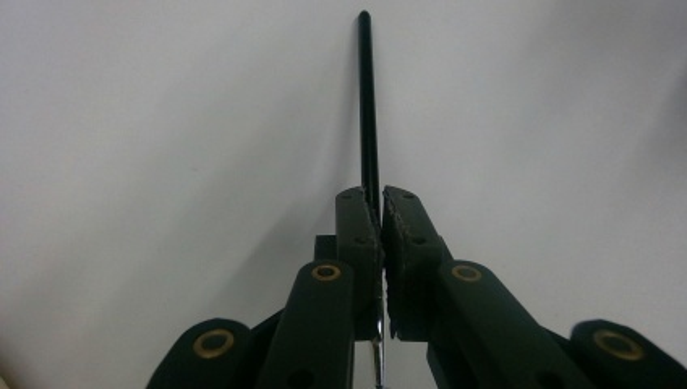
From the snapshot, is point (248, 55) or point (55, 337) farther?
point (248, 55)

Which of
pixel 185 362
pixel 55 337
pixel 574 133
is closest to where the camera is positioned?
pixel 185 362

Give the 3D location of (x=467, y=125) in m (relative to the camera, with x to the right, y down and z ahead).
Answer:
(0.052, -0.028, 0.145)

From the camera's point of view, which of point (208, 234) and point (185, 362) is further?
point (208, 234)

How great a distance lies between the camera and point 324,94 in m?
0.148

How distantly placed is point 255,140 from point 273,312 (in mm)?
67

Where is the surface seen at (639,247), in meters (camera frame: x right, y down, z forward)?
(0.114, 0.020, 0.133)

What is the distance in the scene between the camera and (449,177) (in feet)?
0.458

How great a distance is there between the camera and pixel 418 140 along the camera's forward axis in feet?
0.470

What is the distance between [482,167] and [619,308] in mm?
71

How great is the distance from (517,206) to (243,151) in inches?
4.36

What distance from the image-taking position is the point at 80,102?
147 mm

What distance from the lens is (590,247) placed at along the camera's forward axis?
5.24 inches

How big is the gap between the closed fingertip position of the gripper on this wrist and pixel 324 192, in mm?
32

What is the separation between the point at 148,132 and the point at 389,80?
0.338ft

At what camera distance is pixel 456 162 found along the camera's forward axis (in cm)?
14.1

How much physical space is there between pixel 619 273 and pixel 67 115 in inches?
9.00

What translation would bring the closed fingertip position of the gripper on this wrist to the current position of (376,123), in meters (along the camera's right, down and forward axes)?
(0.003, -0.035, 0.029)

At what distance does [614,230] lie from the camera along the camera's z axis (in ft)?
0.442

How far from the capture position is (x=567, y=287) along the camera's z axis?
0.424 feet

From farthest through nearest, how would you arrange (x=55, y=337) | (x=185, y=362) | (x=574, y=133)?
1. (x=574, y=133)
2. (x=55, y=337)
3. (x=185, y=362)

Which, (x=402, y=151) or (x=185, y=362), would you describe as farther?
(x=402, y=151)

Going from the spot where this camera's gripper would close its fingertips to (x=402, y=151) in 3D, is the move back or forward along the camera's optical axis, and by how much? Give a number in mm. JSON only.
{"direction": "forward", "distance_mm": 30}

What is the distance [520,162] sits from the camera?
141 millimetres

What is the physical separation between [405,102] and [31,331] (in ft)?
0.541

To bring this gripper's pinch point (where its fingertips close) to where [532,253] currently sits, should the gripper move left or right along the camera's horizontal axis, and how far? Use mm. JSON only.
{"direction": "right", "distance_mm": 61}

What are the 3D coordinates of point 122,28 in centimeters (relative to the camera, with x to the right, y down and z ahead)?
(-9.8, -7.4, 15.6)
